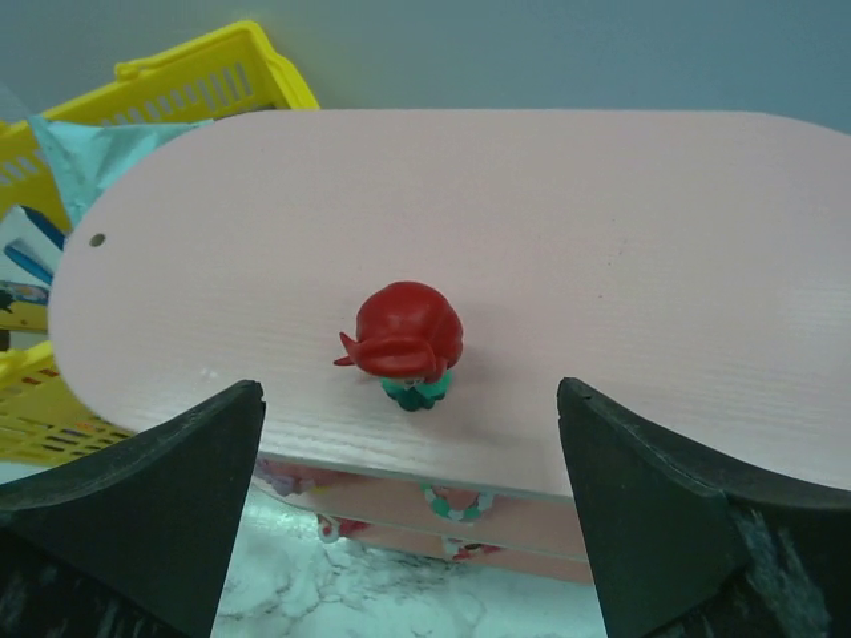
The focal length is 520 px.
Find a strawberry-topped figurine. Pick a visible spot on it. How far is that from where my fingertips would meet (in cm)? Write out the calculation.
Where the fingertips would meet: at (407, 391), depth ≈ 14.9 cm
Strawberry-topped figurine: at (406, 344), depth ≈ 15.0 cm
Ahead = object depth - fingertip depth = 15.0 - 14.9 = 0.1 cm
Right of the fingertips ≈ -0.1 cm
Down from the fingertips ≈ -1.3 cm
Total distance = sqrt(ahead^2 + right^2 + down^2) = sqrt(0.1^2 + (-0.1)^2 + (-1.3)^2) = 1.3 cm
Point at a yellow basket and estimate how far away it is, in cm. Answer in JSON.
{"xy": [226, 72], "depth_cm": 58.8}
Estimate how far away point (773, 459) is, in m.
0.165
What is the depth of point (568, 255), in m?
0.214
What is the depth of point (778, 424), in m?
0.170
